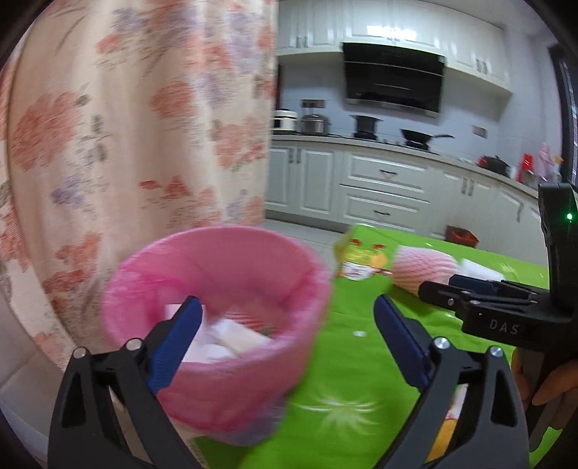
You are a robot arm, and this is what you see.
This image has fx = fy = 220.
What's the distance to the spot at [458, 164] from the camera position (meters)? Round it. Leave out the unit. 1.21
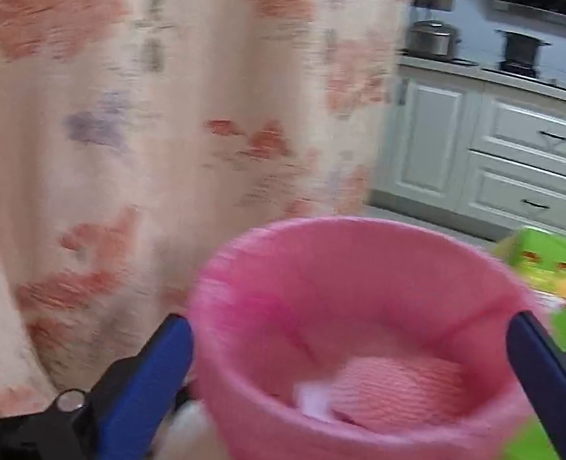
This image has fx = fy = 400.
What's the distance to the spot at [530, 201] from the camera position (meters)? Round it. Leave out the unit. 1.53
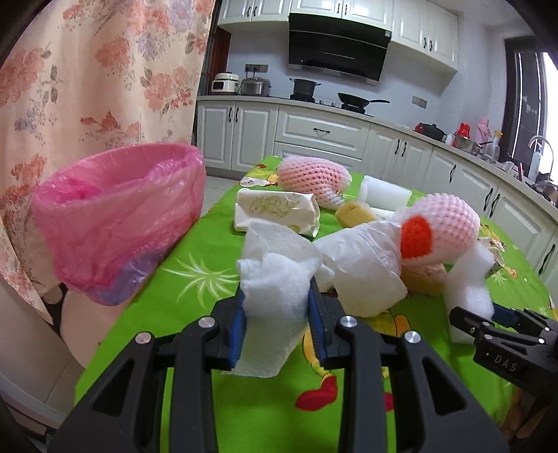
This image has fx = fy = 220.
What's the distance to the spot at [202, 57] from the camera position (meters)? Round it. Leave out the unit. 0.50
